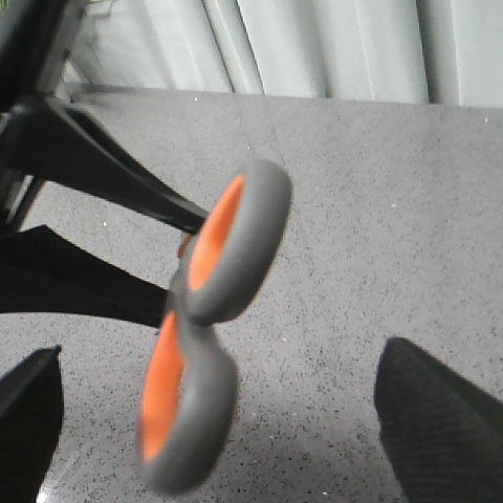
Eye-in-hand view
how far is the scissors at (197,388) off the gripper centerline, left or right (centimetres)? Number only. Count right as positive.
-0.6
